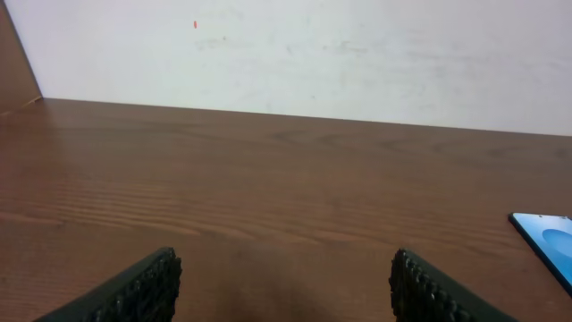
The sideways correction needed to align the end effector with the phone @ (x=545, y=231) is 30.9 cm to the right.
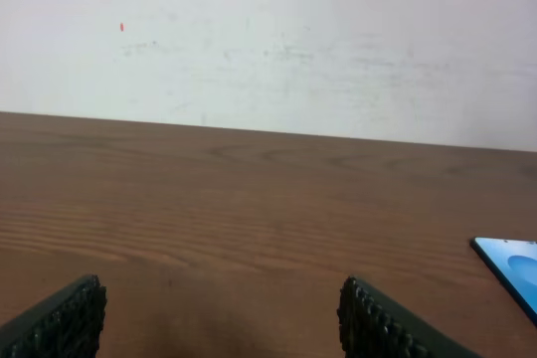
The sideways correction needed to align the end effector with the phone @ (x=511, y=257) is 30.9 cm to the right.
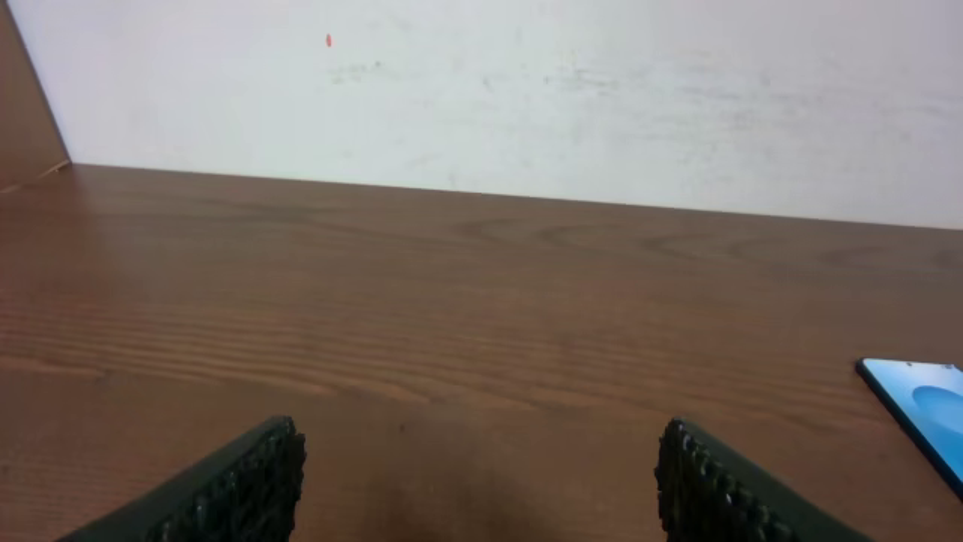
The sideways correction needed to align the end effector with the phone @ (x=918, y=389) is 30.9 cm to the right.
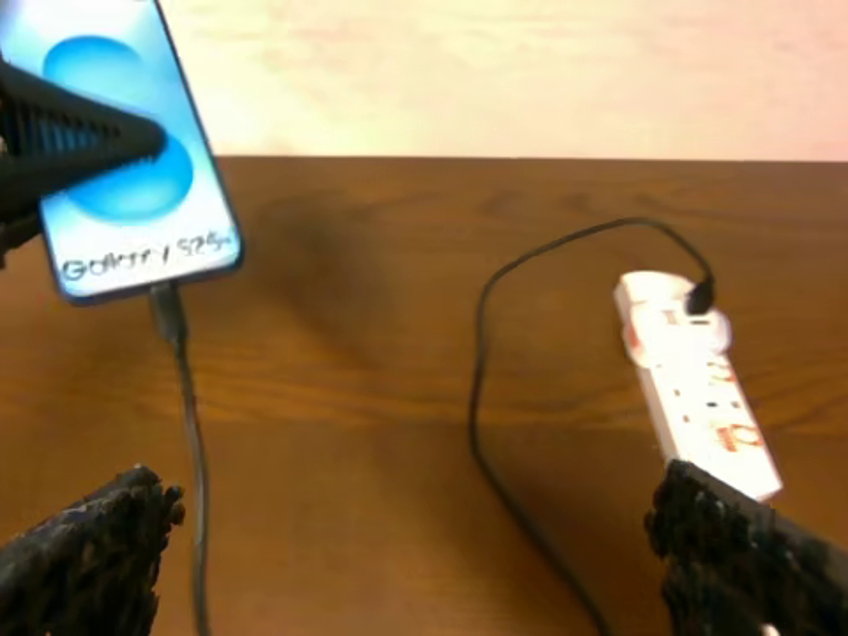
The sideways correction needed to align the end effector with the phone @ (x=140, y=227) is 10.8 cm to the left.
